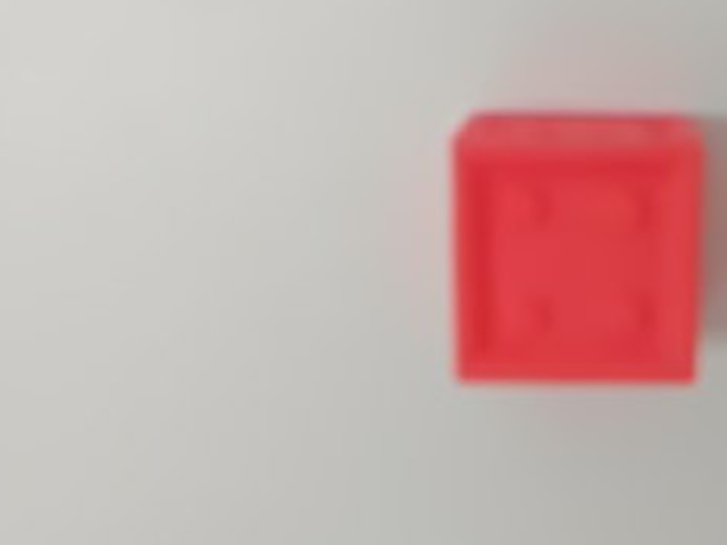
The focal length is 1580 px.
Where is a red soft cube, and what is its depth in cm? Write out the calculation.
Pixel: (578, 205)
Endpoints: (579, 117), (579, 380)
Apparent size = 380 - 117 = 263 px
Actual size: about 6.1 cm
Distance from the camera = focal length * actual size / apparent size = 1580 * 6.1 / 263 = 36.6 cm
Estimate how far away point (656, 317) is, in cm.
34.9
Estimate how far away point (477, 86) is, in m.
0.384
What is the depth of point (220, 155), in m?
0.389
